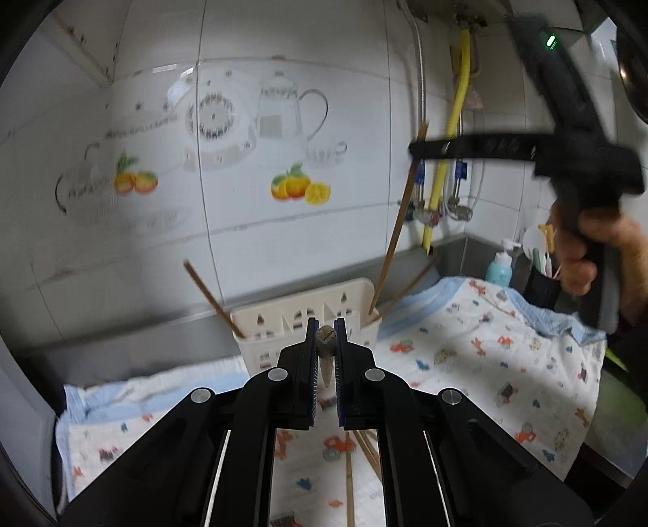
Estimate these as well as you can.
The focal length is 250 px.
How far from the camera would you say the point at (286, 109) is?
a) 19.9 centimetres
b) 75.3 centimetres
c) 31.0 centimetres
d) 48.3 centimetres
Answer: c
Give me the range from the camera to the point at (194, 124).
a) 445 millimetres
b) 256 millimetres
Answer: b
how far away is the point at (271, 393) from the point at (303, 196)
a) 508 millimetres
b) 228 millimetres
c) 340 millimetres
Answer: c
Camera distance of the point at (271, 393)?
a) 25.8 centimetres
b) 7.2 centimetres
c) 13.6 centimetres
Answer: b
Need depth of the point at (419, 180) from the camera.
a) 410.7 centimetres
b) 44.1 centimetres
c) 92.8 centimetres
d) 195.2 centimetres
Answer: b
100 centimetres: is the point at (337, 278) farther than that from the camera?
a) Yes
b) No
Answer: b
